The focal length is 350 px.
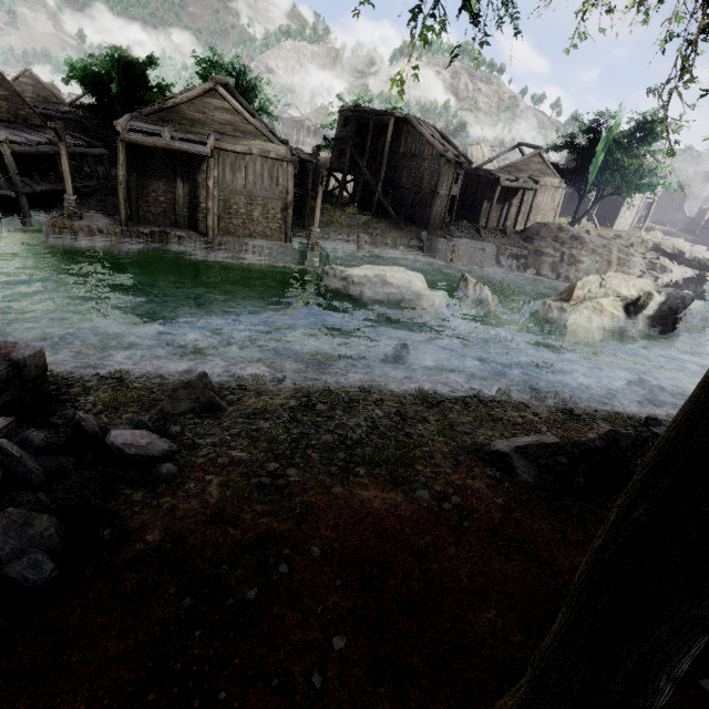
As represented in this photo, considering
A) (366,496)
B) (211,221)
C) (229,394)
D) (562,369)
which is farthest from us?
(211,221)

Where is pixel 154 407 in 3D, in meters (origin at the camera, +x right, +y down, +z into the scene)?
(-3.93, 1.03, 6.96)

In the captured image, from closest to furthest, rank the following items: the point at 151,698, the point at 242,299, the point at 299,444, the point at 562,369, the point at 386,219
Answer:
the point at 151,698 < the point at 299,444 < the point at 562,369 < the point at 242,299 < the point at 386,219

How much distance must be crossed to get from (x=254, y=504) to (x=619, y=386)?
13.4m

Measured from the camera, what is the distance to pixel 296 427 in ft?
21.9

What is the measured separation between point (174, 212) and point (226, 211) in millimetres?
3234

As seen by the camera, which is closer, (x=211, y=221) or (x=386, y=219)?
(x=211, y=221)

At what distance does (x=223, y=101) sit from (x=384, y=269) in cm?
1410

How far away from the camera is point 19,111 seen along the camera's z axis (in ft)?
79.0

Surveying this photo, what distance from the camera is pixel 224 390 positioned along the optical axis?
8102 millimetres

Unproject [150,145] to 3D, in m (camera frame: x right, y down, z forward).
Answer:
(-11.26, -11.51, 19.53)

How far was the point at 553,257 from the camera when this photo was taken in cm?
3409

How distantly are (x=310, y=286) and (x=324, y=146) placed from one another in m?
31.3

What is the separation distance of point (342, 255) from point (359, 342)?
1548 cm

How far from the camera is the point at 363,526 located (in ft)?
13.8

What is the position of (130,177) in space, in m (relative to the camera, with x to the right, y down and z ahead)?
(-13.59, -10.70, 21.47)

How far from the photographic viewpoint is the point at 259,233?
82.3ft

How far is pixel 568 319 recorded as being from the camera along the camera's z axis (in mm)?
17672

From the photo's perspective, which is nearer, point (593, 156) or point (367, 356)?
point (367, 356)

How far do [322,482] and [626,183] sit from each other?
51.1 meters

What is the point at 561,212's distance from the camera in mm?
56188

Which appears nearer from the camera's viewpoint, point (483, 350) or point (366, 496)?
point (366, 496)

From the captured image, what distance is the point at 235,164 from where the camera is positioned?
74.9 ft
